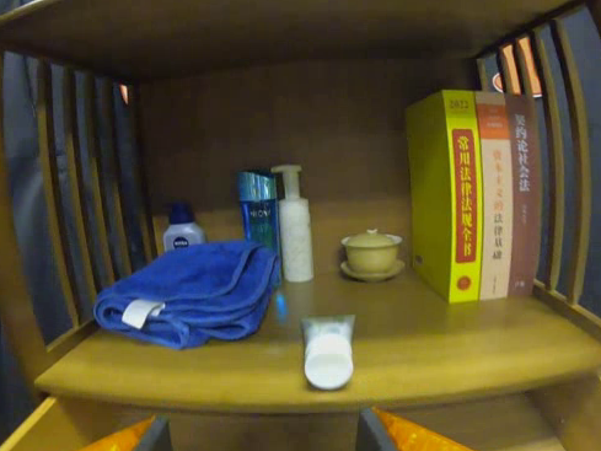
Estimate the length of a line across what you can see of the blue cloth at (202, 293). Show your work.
Physical span ≈ 19.4 cm
Edges: (95, 313), (274, 281)
Span in pixels = √((274 − 95)² + (313 − 281)²) = 182 px
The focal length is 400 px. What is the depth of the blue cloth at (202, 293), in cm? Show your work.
Distance from the camera = focal length × physical span ÷ span in pixels = 400 × 19.4 ÷ 182 = 42.6 cm
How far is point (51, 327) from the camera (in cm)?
84.2
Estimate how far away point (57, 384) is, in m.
0.311
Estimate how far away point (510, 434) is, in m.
0.323
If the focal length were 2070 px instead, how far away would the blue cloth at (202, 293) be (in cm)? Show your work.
Distance from the camera = focal length × physical span ÷ span in pixels = 2070 × 19.4 ÷ 182 = 220.6 cm
